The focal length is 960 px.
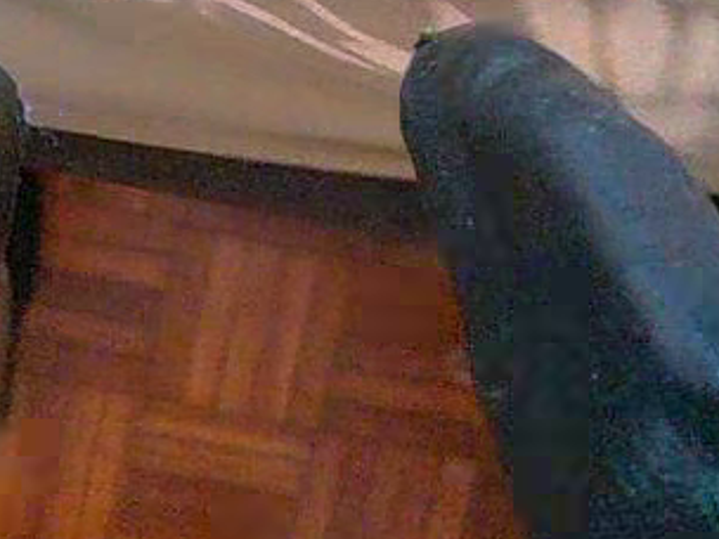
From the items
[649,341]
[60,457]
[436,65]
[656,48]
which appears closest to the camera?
[649,341]

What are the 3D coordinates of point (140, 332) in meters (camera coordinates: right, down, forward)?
(-0.158, 0.045, 0.669)

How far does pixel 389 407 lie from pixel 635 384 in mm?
669

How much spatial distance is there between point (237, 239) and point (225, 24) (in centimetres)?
47.6

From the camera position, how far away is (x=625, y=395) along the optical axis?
0.220 ft

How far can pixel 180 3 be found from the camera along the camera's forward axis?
192 mm

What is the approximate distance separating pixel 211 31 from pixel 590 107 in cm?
14.3

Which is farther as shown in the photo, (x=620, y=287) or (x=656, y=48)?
(x=656, y=48)

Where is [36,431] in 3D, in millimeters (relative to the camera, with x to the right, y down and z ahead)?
(-233, 117, 667)

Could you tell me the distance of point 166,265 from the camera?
0.664m

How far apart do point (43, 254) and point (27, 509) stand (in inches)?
7.43

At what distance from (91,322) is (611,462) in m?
0.626

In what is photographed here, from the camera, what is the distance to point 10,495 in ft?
2.210

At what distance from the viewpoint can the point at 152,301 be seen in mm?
667

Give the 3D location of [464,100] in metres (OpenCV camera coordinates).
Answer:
(0.009, -0.016, 0.087)

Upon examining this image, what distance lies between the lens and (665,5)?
0.178m

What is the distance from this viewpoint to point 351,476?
73.1 centimetres

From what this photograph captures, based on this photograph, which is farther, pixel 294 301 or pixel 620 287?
pixel 294 301

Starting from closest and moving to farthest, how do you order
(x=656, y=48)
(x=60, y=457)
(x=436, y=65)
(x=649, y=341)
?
1. (x=649, y=341)
2. (x=436, y=65)
3. (x=656, y=48)
4. (x=60, y=457)

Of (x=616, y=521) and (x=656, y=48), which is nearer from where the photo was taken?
(x=616, y=521)

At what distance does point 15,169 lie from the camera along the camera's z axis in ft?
0.300

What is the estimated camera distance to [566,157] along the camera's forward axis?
72 millimetres

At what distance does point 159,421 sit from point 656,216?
652mm
